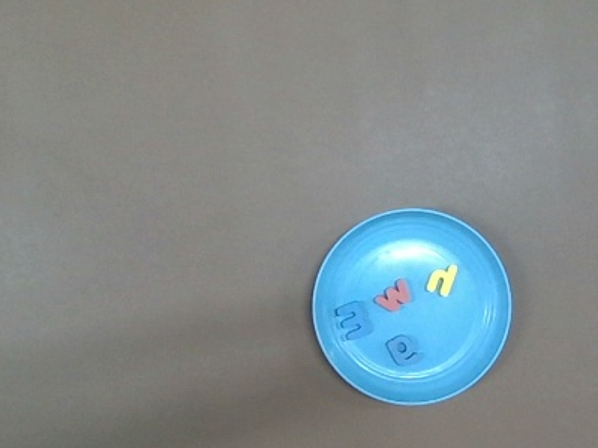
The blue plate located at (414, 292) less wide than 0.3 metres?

yep

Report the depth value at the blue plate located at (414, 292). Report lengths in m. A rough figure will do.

0.59 metres

